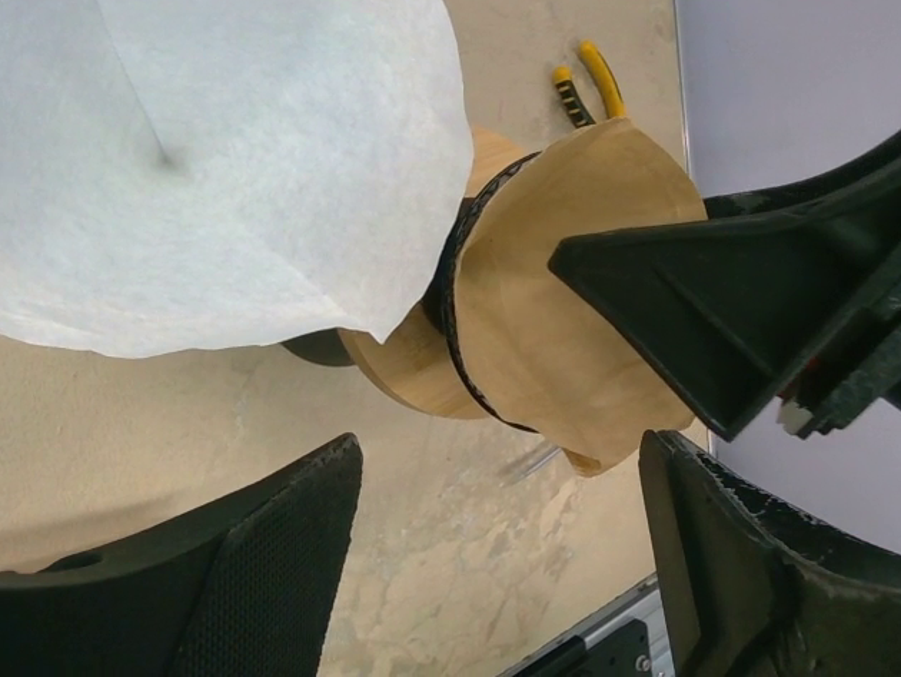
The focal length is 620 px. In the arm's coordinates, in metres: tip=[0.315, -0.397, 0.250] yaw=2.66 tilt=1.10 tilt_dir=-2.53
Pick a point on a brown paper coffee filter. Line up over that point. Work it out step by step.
Brown paper coffee filter: pixel (567, 382)
Spot straight below the gripper: (223, 404)
Error right in the picture: about 0.040 m
Error up in the picture: about 0.013 m
Picture right, in the arm's axes = (cos(yaw), sin(yaw)) = (cos(2.66), sin(2.66)) = (-0.886, 0.463)
Picture up, in the arm's axes = (-sin(yaw), cos(yaw)) = (-0.463, -0.886)
Move = error right * picture right + error up * picture up = 0.040 * (-0.886, 0.463) + 0.013 * (-0.463, -0.886) = (-0.041, 0.007) m
New position = tip + move = (0.315, -0.397) + (-0.041, 0.007) = (0.274, -0.390) m
Distance to move = sqrt((-0.041)^2 + 0.007^2) = 0.042 m
Lined up before the move (within 0.02 m)? 0.042 >= 0.02, so no
